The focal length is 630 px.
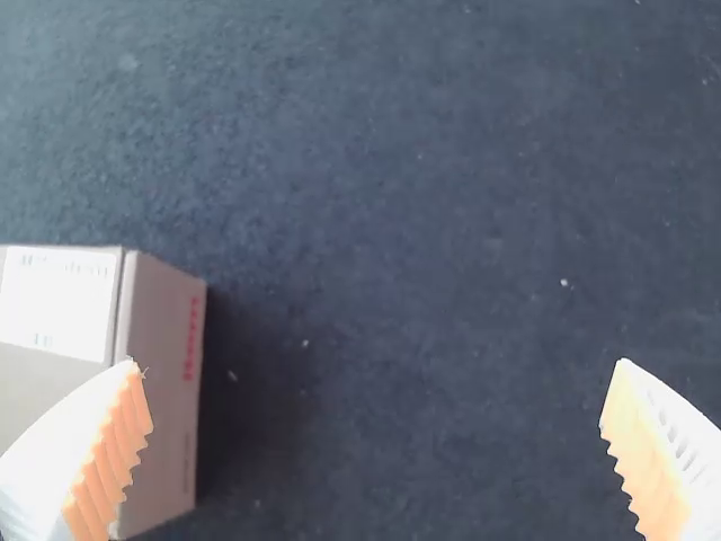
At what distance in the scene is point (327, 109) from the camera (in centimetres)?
33.7

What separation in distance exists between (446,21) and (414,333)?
185 millimetres

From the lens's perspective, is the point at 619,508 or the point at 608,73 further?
the point at 608,73

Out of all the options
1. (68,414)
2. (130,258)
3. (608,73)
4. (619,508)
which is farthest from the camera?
(608,73)

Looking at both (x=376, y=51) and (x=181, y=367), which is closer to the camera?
(x=181, y=367)

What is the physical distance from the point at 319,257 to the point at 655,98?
0.218 meters

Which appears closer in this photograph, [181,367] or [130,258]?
[130,258]

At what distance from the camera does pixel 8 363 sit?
0.786ft

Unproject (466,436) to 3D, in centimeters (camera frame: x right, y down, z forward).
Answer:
(4.9, 7.6, 29.9)

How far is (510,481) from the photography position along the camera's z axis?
11.51 inches

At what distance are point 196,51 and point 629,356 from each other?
31.3 cm

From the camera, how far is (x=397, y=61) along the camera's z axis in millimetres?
338

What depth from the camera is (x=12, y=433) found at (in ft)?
0.773

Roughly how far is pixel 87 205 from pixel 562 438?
305 mm

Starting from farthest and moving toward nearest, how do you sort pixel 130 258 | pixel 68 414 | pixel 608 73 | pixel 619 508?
pixel 608 73
pixel 619 508
pixel 130 258
pixel 68 414

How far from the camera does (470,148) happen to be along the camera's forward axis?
324 millimetres

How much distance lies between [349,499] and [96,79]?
0.311m

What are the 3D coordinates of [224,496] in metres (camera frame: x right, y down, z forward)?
(-0.077, 0.114, 0.307)

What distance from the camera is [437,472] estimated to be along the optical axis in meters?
0.298

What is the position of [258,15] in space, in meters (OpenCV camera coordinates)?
(-0.070, -0.171, 0.355)

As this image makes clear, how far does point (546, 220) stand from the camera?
31.2cm

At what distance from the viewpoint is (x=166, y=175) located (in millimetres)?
342

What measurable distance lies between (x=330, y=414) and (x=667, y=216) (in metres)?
0.211
